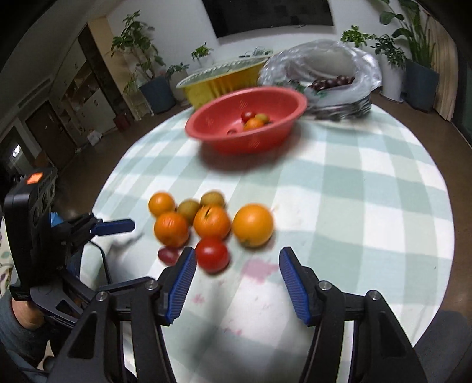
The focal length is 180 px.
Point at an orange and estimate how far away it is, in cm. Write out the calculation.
Pixel: (253, 224)
Edges: (240, 208), (266, 241)
Span in the image = √((266 - 240)² + (241 - 208)²) = 42 px
True span ≈ 3.7 cm
Distance from the camera = focal length · true span / span in the image = 180 · 3.7 / 42 = 15.9 cm
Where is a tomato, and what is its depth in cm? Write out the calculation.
Pixel: (212, 253)
Edges: (206, 237), (217, 272)
Span in the image = √((217 - 206)² + (272 - 237)²) = 37 px
True span ≈ 3.3 cm
Distance from the camera = focal length · true span / span in the image = 180 · 3.3 / 37 = 16.1 cm
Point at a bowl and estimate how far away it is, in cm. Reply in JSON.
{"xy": [217, 124], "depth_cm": 31.5}
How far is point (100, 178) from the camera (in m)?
1.59
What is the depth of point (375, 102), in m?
1.11
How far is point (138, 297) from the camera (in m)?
0.07
